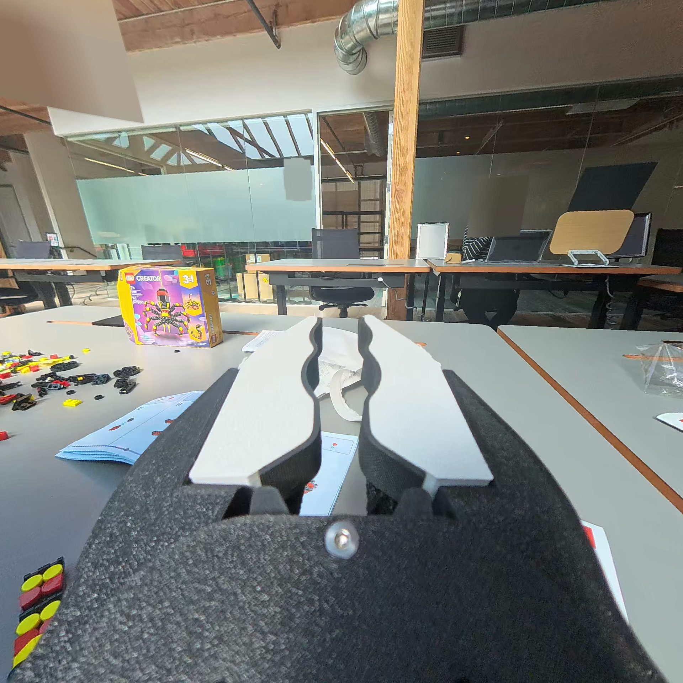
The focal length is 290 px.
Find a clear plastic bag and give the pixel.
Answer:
(665, 366)

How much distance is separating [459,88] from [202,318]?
4041mm

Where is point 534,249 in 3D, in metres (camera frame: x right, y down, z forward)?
(1.228, -0.588, 1.824)

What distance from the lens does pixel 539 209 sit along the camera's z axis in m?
3.36

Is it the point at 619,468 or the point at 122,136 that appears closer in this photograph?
the point at 619,468

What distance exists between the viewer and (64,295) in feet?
9.14

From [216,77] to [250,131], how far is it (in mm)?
633

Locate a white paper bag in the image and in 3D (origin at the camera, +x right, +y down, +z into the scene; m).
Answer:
(340, 369), at (-0.002, 0.037, 0.371)

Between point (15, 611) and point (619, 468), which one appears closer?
point (15, 611)

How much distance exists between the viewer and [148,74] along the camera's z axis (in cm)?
361.0

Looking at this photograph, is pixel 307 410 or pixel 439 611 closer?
pixel 439 611

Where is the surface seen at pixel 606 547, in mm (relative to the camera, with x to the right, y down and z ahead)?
(166, 129, 179)

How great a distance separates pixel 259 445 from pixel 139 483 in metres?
0.03

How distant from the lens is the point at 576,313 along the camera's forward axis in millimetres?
3654

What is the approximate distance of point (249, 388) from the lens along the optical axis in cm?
8.6

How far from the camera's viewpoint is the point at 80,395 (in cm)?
36.6

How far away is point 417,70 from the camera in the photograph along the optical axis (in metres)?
2.08

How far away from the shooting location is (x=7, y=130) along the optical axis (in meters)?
4.64

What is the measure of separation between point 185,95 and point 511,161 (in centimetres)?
406.6
